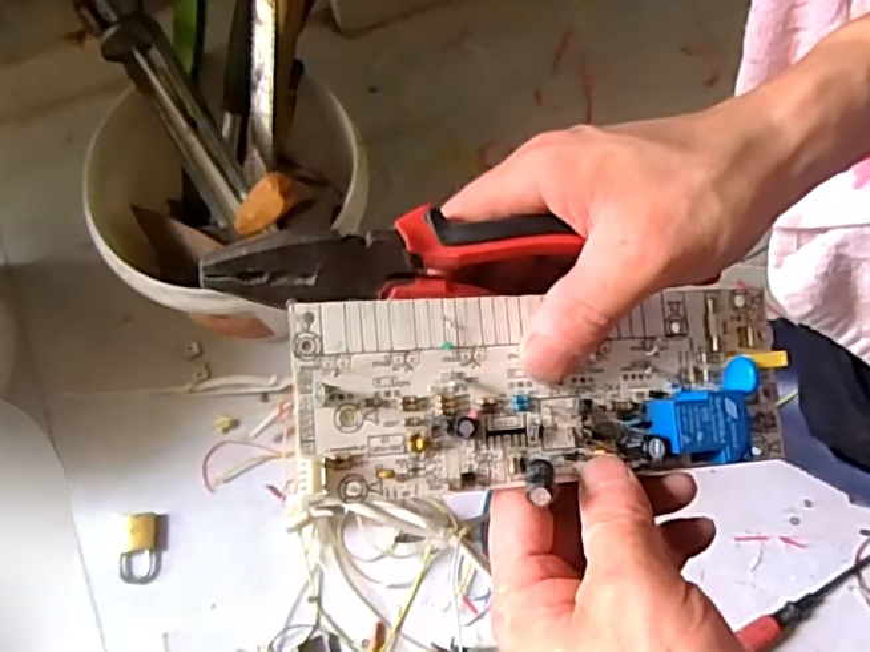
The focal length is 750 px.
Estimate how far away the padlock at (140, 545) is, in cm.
65.9
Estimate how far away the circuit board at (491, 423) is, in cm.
27.7
